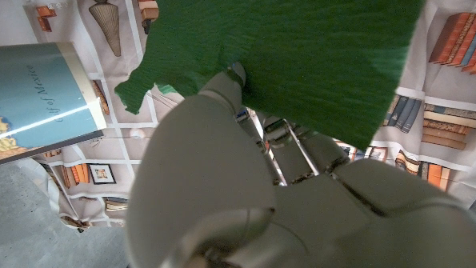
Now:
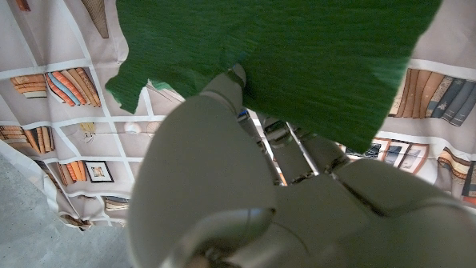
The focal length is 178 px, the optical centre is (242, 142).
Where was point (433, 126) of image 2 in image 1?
[389, 133]
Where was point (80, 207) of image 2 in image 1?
[80, 208]
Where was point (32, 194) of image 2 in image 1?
[33, 197]
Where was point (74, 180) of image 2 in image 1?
[77, 182]
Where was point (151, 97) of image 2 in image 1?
[156, 106]
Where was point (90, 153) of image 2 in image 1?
[95, 156]
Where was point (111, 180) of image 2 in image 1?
[113, 181]
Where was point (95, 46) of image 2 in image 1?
[108, 62]
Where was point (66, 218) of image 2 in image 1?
[65, 219]
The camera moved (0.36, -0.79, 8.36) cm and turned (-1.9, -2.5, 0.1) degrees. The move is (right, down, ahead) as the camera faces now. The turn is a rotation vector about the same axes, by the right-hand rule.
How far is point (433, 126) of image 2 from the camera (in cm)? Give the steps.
In image 1: (389, 133)
Lens distortion: small
With the camera's turn undone = (389, 133) rotated by (1.9, 2.5, -0.1) degrees = (403, 126)
Shift in x = 403 - 433 = -30 px
Pixels from centre = 403 - 242 = 161 px
Depth = (focal length · move right - pixels from centre · move ahead) / shift = (178 · 0.36 - 161 · 8.36) / (-30) = (64.08 - 1345.96) / (-30) = -1281.88 / (-30) = 42.7 cm
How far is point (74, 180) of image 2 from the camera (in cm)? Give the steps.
In image 1: (77, 182)
Lens distortion: small
With the camera's turn undone = (77, 182) rotated by (1.9, 2.5, -0.1) degrees = (92, 175)
Shift in x = 92 - 74 = 18 px
Pixels from centre = 92 - 242 = -150 px
Depth = (focal length · move right - pixels from centre · move ahead) / shift = (178 · 0.36 - (-150) · 8.36) / 18 = (64.08 - (-1254)) / 18 = 1318.08 / 18 = 73.2 cm
